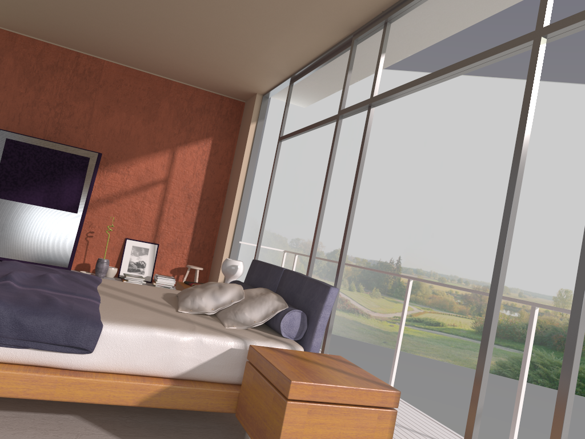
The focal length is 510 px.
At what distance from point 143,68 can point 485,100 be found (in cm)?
1908

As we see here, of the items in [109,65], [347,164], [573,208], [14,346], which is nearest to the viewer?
[14,346]

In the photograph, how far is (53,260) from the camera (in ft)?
20.6

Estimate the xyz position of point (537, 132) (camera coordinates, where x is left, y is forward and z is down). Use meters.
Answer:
(-10.52, 21.72, -3.74)

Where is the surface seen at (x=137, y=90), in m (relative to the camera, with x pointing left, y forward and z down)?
(2.16, 7.06, -1.80)

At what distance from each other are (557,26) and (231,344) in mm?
2298

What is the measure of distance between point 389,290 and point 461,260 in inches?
134

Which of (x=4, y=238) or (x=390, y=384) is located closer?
(x=390, y=384)

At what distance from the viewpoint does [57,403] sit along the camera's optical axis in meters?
2.86

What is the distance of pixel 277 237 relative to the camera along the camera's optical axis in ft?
81.1

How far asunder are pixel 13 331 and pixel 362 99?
23223 mm

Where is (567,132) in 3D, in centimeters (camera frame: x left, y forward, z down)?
(-1160, 2137, -368)

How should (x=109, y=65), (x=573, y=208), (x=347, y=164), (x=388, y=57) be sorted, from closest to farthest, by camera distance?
1. (x=388, y=57)
2. (x=109, y=65)
3. (x=573, y=208)
4. (x=347, y=164)

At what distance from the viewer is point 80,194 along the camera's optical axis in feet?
21.1

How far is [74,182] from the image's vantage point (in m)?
6.40

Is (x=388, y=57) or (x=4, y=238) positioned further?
(x=4, y=238)

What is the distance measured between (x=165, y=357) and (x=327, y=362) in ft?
2.79

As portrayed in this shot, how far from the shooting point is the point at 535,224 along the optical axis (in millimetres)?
21313

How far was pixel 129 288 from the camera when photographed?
12.9ft

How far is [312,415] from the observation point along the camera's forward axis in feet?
7.19

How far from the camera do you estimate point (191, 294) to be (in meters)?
3.56

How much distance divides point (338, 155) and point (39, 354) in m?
22.4
